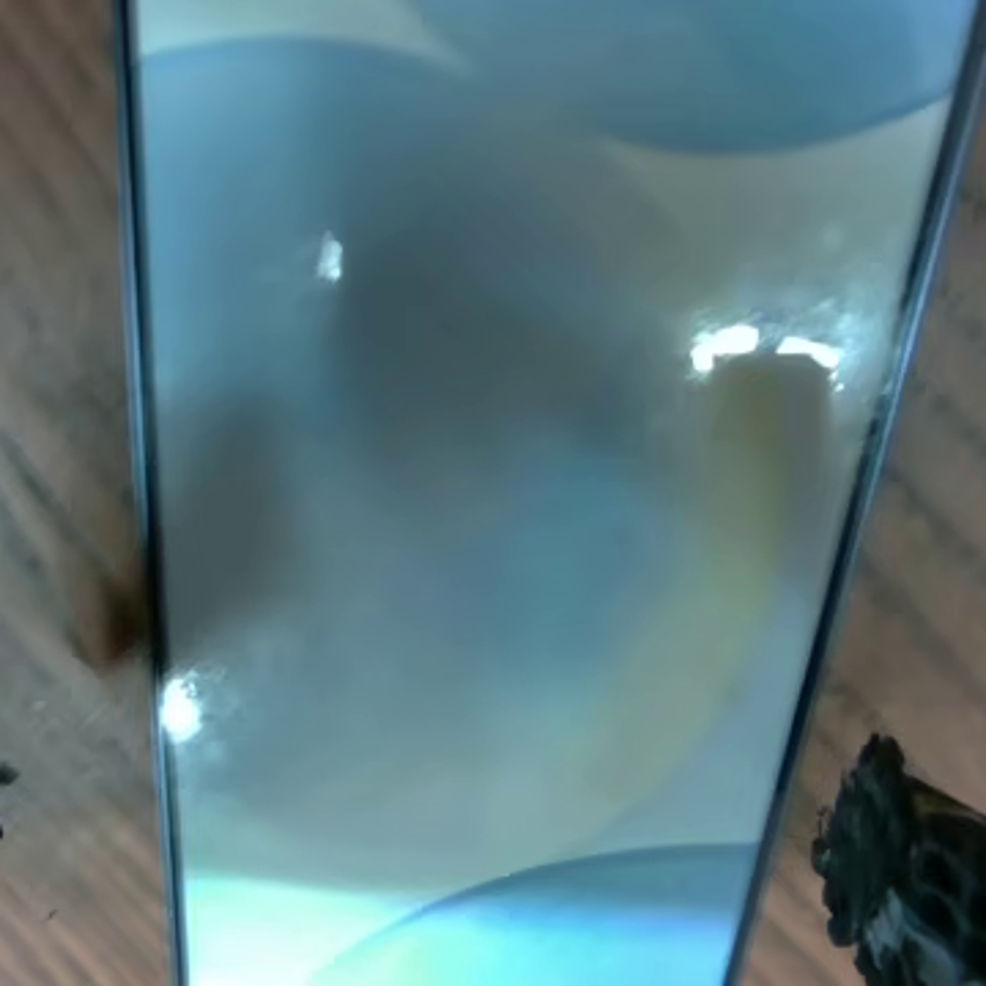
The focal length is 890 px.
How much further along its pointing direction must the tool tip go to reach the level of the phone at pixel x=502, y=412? I'd say 1.3 cm.
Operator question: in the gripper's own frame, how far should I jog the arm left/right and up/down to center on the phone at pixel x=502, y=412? Move 0.9 cm to the right and 4.0 cm up.
